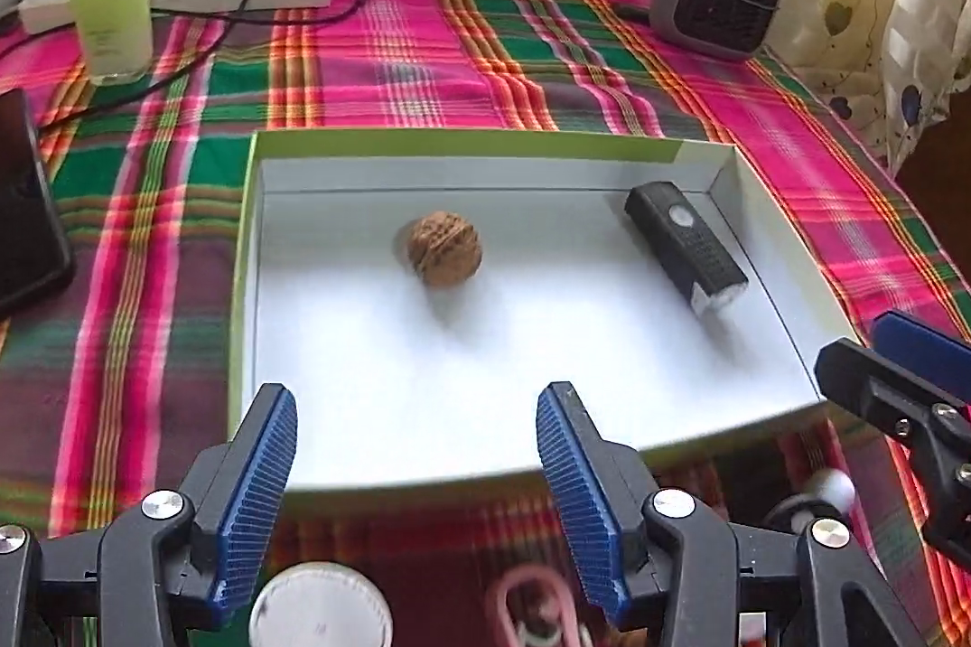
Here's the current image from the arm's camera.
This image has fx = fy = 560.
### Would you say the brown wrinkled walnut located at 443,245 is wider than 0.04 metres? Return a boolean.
false

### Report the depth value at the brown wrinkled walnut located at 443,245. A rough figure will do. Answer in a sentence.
From the viewpoint of this photo, the brown wrinkled walnut located at 443,245 is 20 centimetres away.

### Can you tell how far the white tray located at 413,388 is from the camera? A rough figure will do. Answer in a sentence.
The z-distance from the camera to the white tray located at 413,388 is 19 centimetres.

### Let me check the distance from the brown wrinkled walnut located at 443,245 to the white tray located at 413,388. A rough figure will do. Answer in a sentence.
The straight-line distance between the brown wrinkled walnut located at 443,245 and the white tray located at 413,388 is 5 centimetres.

